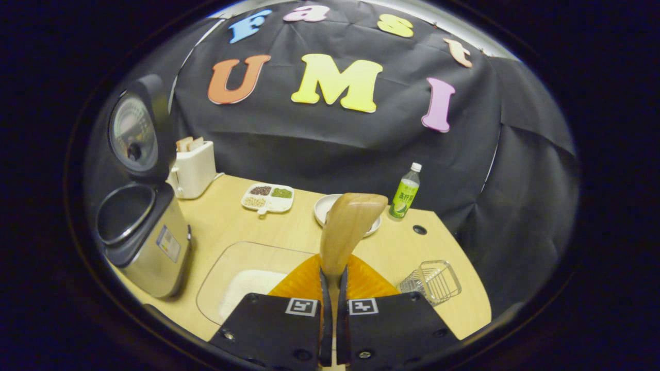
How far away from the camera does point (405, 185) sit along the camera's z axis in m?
0.472

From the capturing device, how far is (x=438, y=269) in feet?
0.727

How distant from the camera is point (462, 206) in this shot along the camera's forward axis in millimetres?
748

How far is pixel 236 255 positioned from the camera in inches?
10.82

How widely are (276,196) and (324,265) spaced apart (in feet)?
1.465

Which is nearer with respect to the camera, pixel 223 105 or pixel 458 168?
pixel 223 105

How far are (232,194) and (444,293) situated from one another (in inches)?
27.46

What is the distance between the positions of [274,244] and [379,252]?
0.258m

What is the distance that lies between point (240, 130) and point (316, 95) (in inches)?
14.43

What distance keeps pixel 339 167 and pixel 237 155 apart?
47.2 cm

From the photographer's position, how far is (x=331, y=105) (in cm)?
59.9

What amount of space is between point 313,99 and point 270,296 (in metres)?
0.711

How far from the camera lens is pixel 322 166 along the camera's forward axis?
0.706m

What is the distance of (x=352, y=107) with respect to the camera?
0.605 meters

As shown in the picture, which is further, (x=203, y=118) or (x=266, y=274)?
(x=203, y=118)

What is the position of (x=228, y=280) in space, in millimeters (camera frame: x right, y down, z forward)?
(-190, 191, 215)

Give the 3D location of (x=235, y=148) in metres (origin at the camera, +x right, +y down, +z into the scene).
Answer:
(-0.431, -0.208, 0.634)

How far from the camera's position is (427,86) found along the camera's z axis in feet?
1.708

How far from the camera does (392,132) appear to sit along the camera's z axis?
0.639 m

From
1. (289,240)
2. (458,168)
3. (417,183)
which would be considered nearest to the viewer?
(289,240)

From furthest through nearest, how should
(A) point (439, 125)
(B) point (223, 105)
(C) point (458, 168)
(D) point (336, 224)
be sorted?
(C) point (458, 168) → (A) point (439, 125) → (B) point (223, 105) → (D) point (336, 224)

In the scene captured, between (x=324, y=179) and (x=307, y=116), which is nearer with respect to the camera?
(x=307, y=116)

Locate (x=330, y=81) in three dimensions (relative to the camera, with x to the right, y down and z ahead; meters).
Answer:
(-0.001, -0.513, 0.554)
